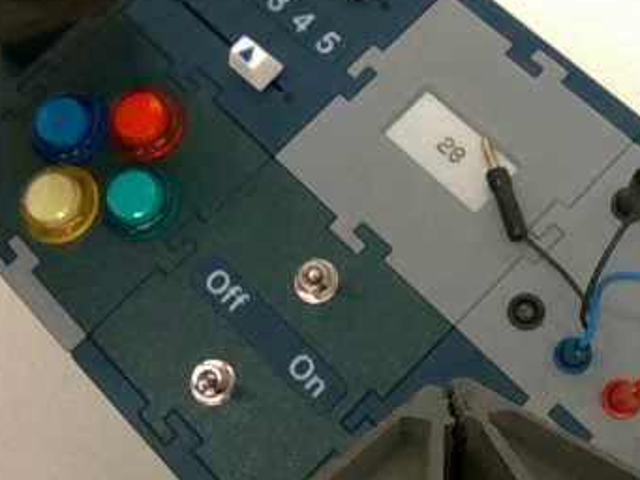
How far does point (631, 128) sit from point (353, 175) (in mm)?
110

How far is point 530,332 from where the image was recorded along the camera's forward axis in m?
0.285

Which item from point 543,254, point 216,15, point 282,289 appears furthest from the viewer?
point 216,15

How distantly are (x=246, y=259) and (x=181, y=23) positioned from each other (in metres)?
0.111

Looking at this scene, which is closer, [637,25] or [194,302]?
[194,302]

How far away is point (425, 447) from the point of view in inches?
4.08

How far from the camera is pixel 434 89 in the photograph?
0.322 metres

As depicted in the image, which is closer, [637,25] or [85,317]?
[85,317]

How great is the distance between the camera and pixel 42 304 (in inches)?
12.88

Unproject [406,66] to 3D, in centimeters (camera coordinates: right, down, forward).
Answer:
(3.6, -7.1, 32.7)

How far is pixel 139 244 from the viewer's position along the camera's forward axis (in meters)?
0.326

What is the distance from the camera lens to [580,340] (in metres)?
0.269

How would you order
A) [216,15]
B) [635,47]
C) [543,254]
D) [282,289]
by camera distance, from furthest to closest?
[635,47]
[216,15]
[282,289]
[543,254]

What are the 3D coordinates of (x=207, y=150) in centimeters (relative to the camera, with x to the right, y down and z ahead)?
(-4.4, -3.6, 33.3)

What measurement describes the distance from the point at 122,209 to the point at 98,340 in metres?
0.052

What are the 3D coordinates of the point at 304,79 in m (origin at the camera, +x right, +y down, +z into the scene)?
(-0.005, -0.066, 0.334)

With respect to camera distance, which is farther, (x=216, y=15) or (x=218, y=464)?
(x=216, y=15)

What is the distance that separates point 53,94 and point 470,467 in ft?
0.948

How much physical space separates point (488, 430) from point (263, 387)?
197 millimetres

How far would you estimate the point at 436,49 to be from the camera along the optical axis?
32.6cm

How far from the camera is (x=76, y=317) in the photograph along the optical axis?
0.322m

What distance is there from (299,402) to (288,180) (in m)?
0.088

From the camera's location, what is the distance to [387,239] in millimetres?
307
